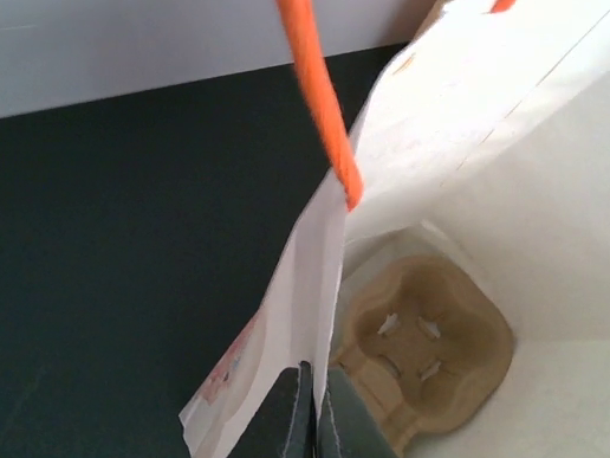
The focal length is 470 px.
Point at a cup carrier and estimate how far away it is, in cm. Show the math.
Pixel: (420, 340)
Opposite edges: (372, 278), (472, 416)
Span in pixels = √((472 − 372)² + (416 − 278)²) = 170 px
Actual span ≈ 10.5 cm
Distance = focal length × actual span / span in pixels = 470 × 10.5 / 170 = 29.0 cm
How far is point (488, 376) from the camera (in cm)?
28.7
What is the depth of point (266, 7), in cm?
37.9
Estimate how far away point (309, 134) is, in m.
0.432
